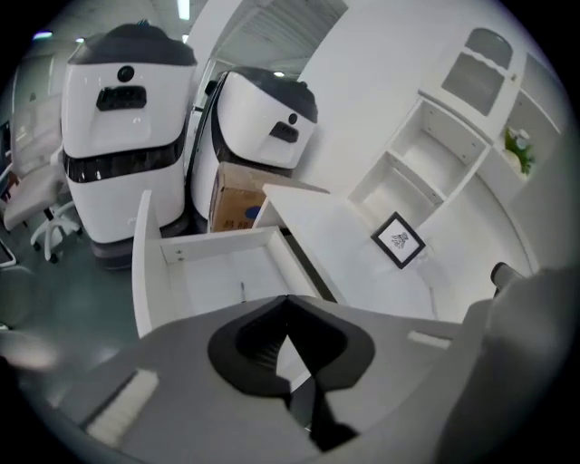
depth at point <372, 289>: 8.9in
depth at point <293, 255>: 14.2in
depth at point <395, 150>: 15.8in
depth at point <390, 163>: 18.6in
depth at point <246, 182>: 16.5in
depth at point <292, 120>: 21.1in
